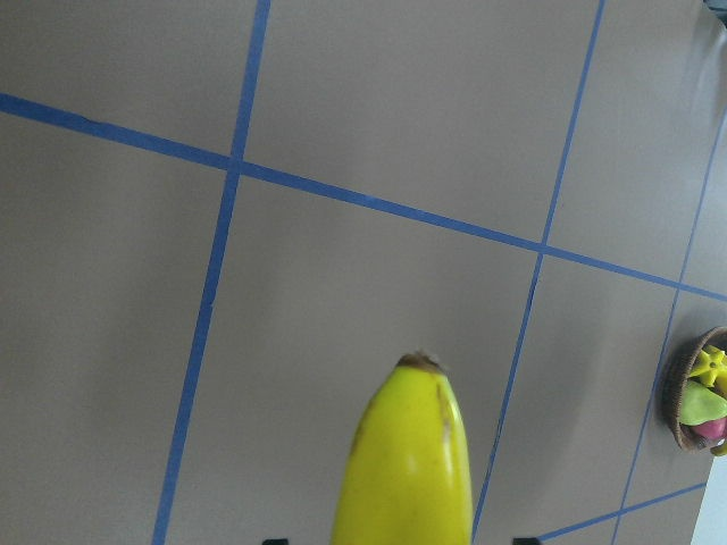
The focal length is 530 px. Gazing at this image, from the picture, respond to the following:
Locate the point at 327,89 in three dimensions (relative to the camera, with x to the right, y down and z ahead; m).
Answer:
(-0.028, -0.147, 0.416)

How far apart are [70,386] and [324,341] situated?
0.640 ft

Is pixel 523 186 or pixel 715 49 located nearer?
pixel 523 186

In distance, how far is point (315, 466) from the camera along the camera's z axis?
47.9cm

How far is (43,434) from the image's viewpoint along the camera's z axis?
34.0 centimetres

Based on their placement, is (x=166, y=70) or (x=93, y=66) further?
(x=166, y=70)

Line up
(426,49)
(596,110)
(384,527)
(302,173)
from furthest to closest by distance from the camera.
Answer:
(596,110) > (426,49) > (302,173) > (384,527)

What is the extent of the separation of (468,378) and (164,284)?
35.3 centimetres

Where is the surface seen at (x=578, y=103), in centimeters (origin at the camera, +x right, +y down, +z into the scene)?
(25.0, -19.9, 61.3)

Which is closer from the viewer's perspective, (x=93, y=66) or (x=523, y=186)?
(x=93, y=66)

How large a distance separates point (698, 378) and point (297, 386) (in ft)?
2.647

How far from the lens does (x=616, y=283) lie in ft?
2.433

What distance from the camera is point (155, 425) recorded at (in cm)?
38.3

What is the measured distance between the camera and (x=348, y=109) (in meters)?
0.431

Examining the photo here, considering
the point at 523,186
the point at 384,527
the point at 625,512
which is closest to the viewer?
the point at 384,527

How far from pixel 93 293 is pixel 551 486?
25.80 inches

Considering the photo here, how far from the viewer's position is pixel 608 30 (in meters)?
0.620

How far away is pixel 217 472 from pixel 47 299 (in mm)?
189

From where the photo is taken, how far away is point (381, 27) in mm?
434

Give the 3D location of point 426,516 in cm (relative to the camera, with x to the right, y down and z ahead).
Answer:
(1.5, 5.9, 12.9)

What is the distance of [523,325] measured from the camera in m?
0.628

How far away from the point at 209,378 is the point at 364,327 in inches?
5.77

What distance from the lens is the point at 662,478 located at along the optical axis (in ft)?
3.200
